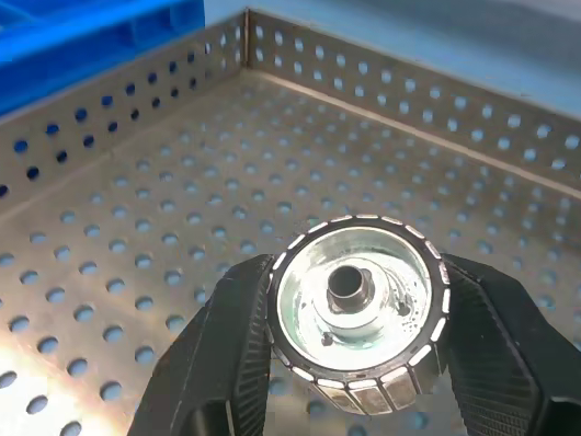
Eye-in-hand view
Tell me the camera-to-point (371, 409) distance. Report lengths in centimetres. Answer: ~8.2 cm
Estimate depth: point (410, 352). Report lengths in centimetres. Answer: ~7.5 cm
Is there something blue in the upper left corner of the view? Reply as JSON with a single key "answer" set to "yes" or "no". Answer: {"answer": "yes"}
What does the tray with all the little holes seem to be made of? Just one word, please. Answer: Metal
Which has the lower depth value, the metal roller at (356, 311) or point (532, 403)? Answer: point (532, 403)
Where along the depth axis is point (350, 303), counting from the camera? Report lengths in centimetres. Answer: ~8.0 cm
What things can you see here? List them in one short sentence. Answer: I can see a round metallic part held between two black gripper fingers, a perforated tray, and a blue plastic object.
